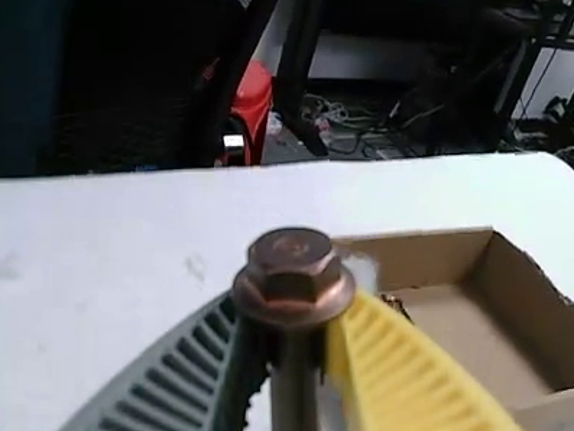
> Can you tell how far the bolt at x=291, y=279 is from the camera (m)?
around 0.11 m
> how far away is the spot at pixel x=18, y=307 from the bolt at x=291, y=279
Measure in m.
around 0.31 m
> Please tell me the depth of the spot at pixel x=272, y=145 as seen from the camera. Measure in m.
around 2.45 m
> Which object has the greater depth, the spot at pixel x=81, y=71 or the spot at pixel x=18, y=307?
the spot at pixel x=81, y=71
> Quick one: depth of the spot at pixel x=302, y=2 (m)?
around 2.59 m
